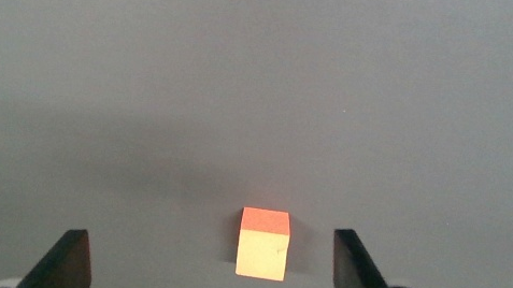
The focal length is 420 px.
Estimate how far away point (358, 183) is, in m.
0.539
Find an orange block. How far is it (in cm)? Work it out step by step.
Pixel: (265, 229)
Edge pixels: (259, 278), (268, 210)
Span in pixels = sqrt((268 - 259)**2 + (278 - 210)**2) = 69 px
Physical span ~ 8.5 cm
Depth = focal length * physical span / span in pixels = 420 * 8.5 / 69 = 51.7 cm
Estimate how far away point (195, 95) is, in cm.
54.1
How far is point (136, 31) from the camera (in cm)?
53.3
